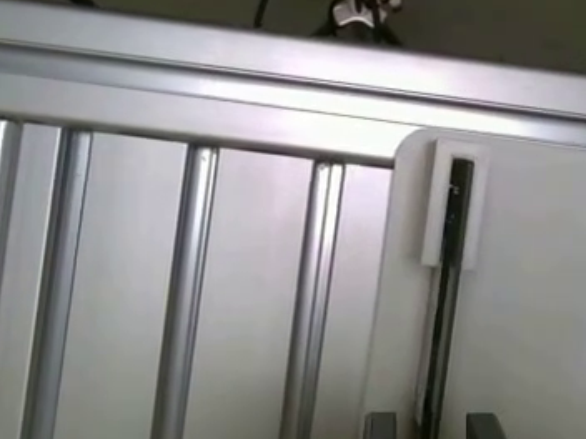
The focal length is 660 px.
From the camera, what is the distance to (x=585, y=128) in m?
0.200

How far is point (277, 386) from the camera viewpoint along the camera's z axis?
0.211 metres

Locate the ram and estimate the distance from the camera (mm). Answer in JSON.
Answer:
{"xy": [440, 296], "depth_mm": 179}

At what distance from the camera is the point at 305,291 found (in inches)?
8.27

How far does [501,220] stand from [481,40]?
0.913 meters

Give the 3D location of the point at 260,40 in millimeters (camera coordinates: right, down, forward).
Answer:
(-10, -57, 208)

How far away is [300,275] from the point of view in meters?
0.210

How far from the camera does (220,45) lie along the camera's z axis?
0.209m

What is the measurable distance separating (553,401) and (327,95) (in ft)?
0.385

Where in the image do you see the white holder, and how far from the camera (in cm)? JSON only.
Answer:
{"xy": [475, 221], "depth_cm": 17.4}

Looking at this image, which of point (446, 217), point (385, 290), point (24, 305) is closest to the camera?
point (446, 217)

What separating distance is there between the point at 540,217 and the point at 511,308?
0.029 meters

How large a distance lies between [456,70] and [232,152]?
0.249ft

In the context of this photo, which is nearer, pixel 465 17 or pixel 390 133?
pixel 390 133

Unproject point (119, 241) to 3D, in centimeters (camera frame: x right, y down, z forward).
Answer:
(-5.4, 0.7, 21.5)

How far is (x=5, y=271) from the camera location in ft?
0.717

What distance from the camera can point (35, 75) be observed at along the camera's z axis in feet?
0.713

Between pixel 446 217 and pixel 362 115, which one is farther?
pixel 362 115

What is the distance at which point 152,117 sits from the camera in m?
0.211
